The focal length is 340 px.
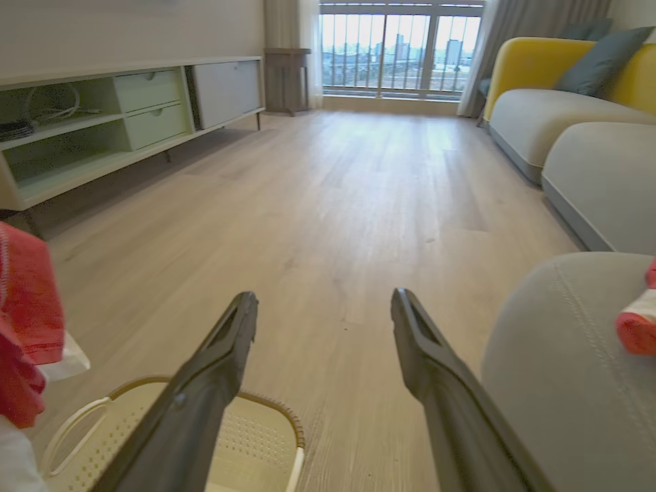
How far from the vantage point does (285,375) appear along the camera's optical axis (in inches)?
27.45

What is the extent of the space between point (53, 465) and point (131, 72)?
55.76 inches

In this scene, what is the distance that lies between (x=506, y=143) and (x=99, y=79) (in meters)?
2.126

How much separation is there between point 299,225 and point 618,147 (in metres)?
1.053

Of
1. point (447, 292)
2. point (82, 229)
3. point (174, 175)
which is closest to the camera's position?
point (447, 292)

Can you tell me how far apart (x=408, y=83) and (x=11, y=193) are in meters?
3.653

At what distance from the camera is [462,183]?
67.03 inches

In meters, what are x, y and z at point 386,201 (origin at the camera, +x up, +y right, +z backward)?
(0.196, 0.258, -1.506)

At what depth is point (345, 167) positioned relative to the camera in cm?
191.6

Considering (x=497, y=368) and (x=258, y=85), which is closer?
(x=497, y=368)

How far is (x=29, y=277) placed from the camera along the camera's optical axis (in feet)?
0.849

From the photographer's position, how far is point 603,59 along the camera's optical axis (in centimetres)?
196.1

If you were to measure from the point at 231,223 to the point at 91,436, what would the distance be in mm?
931

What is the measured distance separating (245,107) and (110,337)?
6.383ft

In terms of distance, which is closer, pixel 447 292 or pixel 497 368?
pixel 497 368

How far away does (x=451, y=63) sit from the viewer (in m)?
3.549

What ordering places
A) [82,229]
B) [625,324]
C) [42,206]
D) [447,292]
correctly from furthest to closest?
1. [42,206]
2. [82,229]
3. [447,292]
4. [625,324]

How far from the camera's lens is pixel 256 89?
2.472 metres

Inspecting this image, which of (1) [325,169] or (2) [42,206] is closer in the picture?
(2) [42,206]

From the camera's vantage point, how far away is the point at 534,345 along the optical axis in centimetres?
39.3

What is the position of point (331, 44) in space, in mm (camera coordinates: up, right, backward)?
(2146, 39, -3594)

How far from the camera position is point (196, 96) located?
5.784 feet

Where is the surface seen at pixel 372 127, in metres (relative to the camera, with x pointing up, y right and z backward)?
(1.001, 0.378, -2.878)
